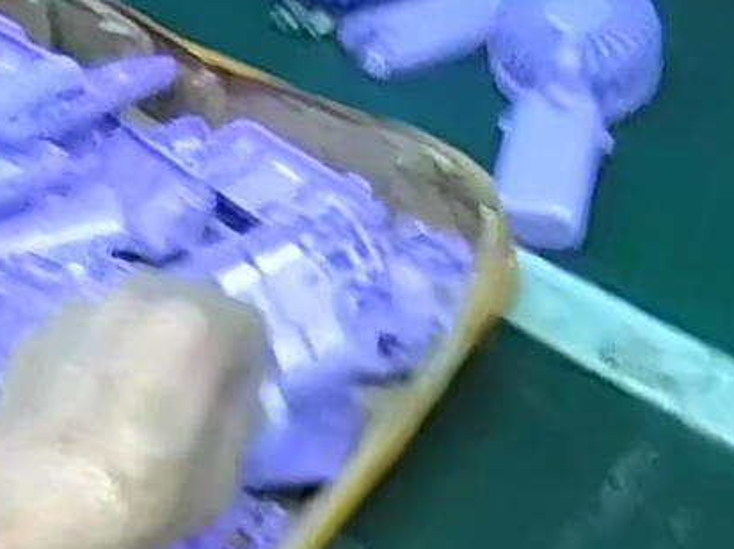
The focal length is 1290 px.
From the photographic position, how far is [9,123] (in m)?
0.603

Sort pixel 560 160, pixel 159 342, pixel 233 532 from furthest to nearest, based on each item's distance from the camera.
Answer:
1. pixel 560 160
2. pixel 233 532
3. pixel 159 342

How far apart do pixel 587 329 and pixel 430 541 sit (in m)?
0.126

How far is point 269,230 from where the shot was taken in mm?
540

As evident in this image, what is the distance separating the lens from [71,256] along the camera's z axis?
0.541 metres

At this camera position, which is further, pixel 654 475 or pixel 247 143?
pixel 247 143

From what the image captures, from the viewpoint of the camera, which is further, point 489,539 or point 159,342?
point 489,539

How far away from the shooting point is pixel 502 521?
0.486 m

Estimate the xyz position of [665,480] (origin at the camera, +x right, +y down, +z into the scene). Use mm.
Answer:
(118, 81, 497)

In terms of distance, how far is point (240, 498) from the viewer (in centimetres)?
47.2

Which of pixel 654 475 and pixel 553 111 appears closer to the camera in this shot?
pixel 654 475

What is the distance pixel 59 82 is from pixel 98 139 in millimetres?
44

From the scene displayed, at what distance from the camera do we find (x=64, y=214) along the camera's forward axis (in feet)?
1.849

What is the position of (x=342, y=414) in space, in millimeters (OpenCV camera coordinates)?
(-9, 54, 494)

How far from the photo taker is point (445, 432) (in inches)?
20.19

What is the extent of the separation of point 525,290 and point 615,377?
6.1 cm

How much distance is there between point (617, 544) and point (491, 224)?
14.0 centimetres

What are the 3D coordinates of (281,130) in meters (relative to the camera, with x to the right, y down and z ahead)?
(-0.039, -0.067, 0.617)

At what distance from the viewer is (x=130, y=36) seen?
64.9cm

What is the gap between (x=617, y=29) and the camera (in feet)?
2.220

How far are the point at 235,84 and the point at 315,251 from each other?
0.402 ft

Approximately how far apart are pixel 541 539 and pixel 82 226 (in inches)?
9.14

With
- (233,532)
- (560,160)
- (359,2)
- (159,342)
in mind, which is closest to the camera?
(159,342)
